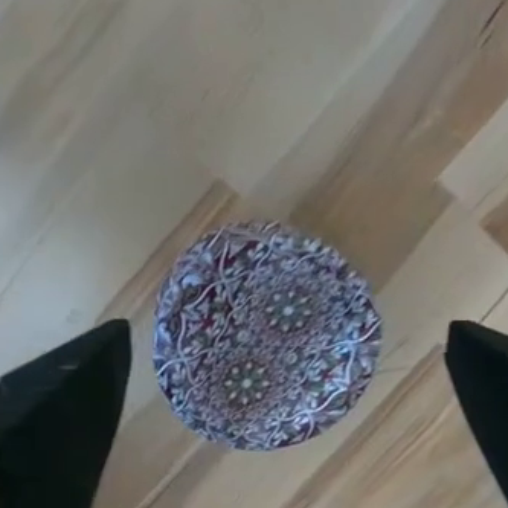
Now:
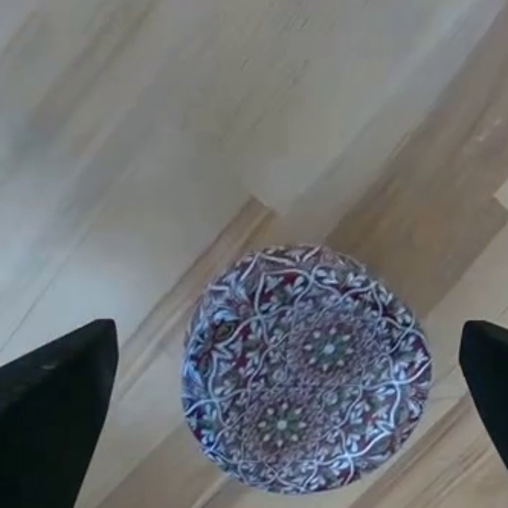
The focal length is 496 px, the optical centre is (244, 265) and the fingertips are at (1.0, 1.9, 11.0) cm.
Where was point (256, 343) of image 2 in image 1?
[222, 305]
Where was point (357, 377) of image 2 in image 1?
[315, 337]
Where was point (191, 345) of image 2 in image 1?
[161, 309]
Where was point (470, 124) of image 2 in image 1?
[414, 114]
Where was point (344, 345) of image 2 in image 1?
[301, 307]
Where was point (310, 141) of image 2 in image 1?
[269, 128]
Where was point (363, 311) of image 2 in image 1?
[318, 275]
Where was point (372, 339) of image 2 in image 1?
[327, 301]
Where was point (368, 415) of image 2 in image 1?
[325, 373]
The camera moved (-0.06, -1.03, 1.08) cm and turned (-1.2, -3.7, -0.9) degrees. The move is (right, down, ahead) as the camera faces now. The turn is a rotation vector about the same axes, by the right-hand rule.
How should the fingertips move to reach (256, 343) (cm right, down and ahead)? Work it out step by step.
Match in image 1: (222, 305)
Lens distortion: small
Corrected for the turn = (222, 305) rotated by (1.2, 3.7, 0.9) degrees = (254, 294)
Disparity in y = 294 − 343 = -49 px
Pixels from centre = 294 − 265 = 29 px
Depth = (focal length × move down − pixels from centre × move ahead) / disparity = (496 × (-1.03) − 29 × 1.08) / (-49) = (-510.88 − 31.32) / (-49) = -542.2 / (-49) = 11.1 cm
Right of the camera = (x − centre x) × depth / focal length = (256 − 244) × 11.1 / 496 = 0.3 cm
Down from the camera = (y − centre y) × depth / focal length = (343 − 265) × 11.1 / 496 = 1.7 cm
Offset = (right, down, depth) − fingertips = (0.3, 1.7, 11.1) − (1.0, 1.9, 11.0) = (-0.7, -0.2, 0.1) cm
Is that point where the fingertips would close? yes
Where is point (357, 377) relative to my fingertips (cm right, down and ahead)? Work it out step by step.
Match in image 1: (315, 337)
Lens distortion: small
Corrected for the turn = (315, 337) rotated by (1.2, 3.7, 0.9) degrees = (347, 329)
Disparity in y = 329 − 377 = -48 px
Pixels from centre = 329 − 265 = 64 px
Depth = (focal length × move down − pixels from centre × move ahead) / disparity = (496 × (-1.03) − 64 × 1.08) / (-48) = (-510.88 − 69.12) / (-48) = -580 / (-48) = 12.1 cm
Right of the camera = (x − centre x) × depth / focal length = (357 − 244) × 12.1 / 496 = 2.8 cm
Down from the camera = (y − centre y) × depth / focal length = (377 − 265) × 12.1 / 496 = 2.7 cm
Offset = (right, down, depth) − fingertips = (2.8, 2.7, 12.1) − (1.0, 1.9, 11.0) = (1.8, 0.8, 1.1) cm
Is that point where the fingertips would close? maybe
